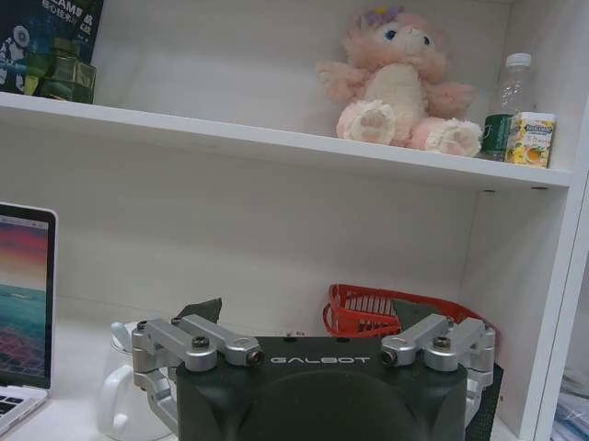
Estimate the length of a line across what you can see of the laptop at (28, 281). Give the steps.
Actual size ≈ 21.5 cm
Edges: (28, 207), (28, 414)
Size in the image = 414 - 207 = 207 px
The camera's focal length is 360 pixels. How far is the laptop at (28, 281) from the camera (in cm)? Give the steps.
Distance = focal length × actual size / size in the image = 360 × 21.5 / 207 = 37.4 cm
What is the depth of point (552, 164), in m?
0.471
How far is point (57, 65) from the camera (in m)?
0.575
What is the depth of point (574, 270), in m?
0.439
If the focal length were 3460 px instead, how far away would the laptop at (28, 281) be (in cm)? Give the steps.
Distance = focal length × actual size / size in the image = 3460 × 21.5 / 207 = 359.4 cm
